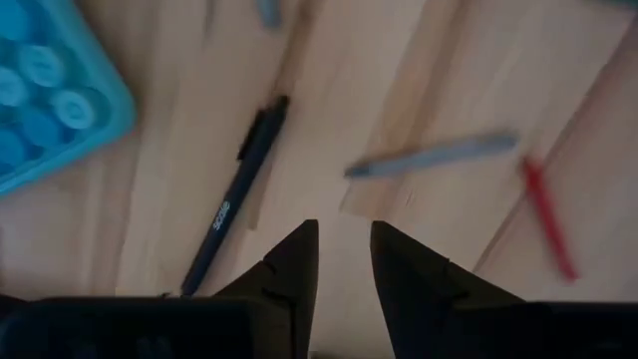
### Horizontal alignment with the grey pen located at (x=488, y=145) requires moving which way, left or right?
right

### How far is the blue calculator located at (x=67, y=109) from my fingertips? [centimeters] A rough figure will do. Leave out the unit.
13

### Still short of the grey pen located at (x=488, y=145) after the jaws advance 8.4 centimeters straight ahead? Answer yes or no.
no

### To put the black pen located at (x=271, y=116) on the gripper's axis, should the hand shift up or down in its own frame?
up

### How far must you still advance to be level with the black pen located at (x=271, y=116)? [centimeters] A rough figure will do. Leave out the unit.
6

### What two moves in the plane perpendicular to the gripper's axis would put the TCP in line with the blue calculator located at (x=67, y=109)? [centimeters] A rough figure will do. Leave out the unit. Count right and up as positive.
(-12, 4)

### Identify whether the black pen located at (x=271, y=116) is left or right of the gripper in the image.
left

